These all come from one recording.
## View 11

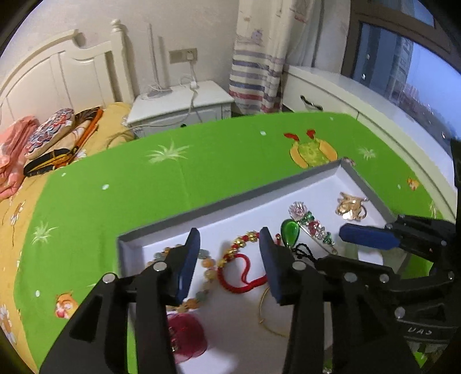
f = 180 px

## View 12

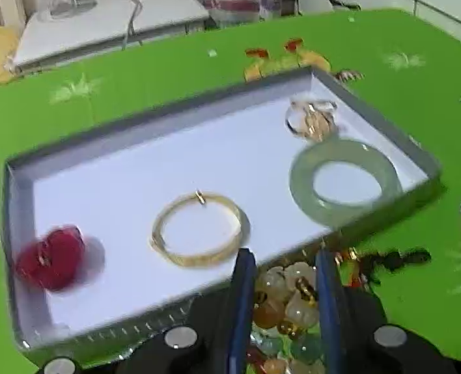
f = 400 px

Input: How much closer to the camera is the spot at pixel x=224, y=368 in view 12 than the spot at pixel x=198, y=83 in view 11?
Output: 89.1cm
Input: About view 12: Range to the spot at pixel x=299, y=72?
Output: 36.2cm
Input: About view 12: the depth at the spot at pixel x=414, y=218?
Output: 26.5cm
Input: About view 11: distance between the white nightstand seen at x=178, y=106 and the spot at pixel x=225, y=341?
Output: 84.4cm
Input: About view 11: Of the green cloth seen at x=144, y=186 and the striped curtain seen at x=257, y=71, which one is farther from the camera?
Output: The striped curtain
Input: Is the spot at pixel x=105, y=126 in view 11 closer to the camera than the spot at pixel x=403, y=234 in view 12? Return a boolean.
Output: False
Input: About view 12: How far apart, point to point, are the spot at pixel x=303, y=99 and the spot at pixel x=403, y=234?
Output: 17.0cm
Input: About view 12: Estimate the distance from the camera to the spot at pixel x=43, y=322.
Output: 22.0cm
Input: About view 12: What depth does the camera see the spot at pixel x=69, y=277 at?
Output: 23.3cm
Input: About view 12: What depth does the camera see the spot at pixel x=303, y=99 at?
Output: 37.0cm
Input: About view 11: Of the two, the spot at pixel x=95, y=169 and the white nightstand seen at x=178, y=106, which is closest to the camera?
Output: The spot at pixel x=95, y=169
